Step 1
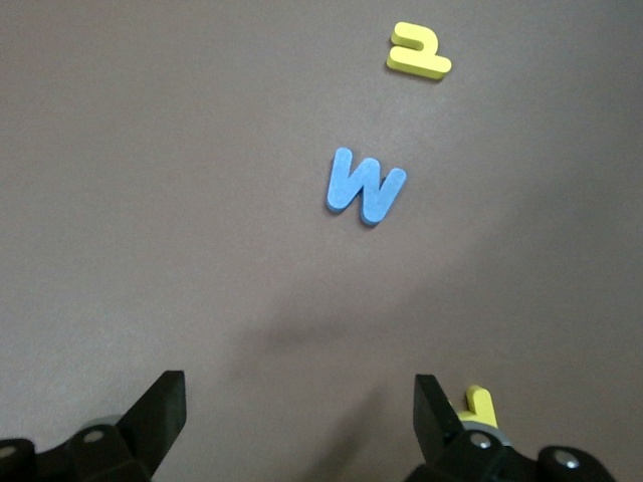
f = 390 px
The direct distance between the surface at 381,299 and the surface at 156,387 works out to 11.1 cm.
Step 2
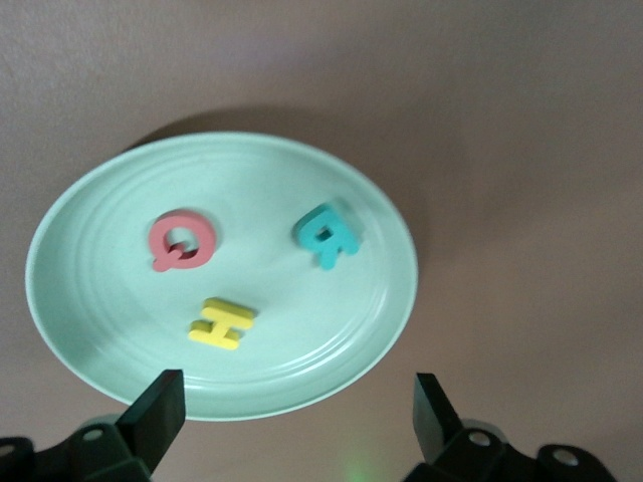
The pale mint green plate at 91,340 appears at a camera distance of 22.2 cm.
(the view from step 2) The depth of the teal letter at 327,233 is 21.4 cm.
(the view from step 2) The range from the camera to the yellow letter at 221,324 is 23.6 cm.
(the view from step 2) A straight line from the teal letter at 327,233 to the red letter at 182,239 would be 7.7 cm long.
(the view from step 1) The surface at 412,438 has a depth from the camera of 19.3 cm.
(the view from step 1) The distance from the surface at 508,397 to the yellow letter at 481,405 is 1.9 cm.
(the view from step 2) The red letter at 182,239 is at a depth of 20.4 cm.
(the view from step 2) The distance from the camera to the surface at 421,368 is 30.9 cm.
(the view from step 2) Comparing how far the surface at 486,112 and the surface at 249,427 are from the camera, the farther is the surface at 249,427.
